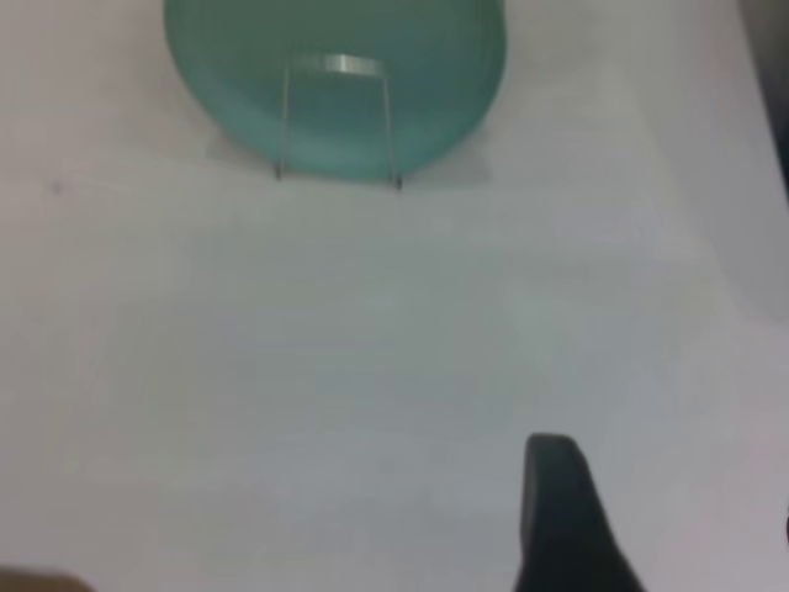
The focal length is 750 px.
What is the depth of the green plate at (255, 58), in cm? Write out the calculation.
Physical size ≈ 21.0 cm
Opposite edges: (191, 89), (496, 89)
Apparent size = 496 - 191 = 305 px
Depth = focal length * physical size / apparent size = 750 * 21.0 / 305 = 51.6 cm
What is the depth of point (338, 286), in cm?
49.0
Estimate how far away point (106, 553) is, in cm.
40.2
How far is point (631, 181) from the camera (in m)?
0.55
